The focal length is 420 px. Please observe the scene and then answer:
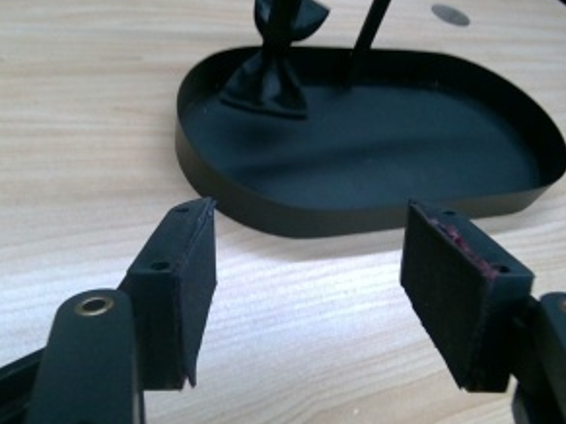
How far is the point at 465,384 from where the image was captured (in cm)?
7.8

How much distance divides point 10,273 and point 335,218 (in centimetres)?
16.6

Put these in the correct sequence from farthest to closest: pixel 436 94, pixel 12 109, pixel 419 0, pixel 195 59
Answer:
pixel 419 0 > pixel 436 94 > pixel 195 59 > pixel 12 109

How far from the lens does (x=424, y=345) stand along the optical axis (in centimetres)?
22.6

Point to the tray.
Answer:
[364,203]

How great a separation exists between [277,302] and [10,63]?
9.64 inches

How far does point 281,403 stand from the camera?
0.625 ft

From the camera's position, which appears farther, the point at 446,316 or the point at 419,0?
the point at 419,0

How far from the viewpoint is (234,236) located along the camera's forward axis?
0.24 m

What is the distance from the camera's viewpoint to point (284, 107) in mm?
264

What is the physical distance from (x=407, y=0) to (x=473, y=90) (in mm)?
188

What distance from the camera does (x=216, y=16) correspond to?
0.38 metres

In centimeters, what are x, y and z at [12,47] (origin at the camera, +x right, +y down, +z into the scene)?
(-19.2, -11.7, 29.1)

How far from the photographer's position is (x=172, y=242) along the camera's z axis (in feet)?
0.27

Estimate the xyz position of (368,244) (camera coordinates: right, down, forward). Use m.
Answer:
(0.052, 0.020, 0.260)

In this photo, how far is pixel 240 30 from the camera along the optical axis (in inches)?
14.76

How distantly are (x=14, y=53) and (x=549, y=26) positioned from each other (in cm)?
61.6

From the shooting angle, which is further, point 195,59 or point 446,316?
point 195,59
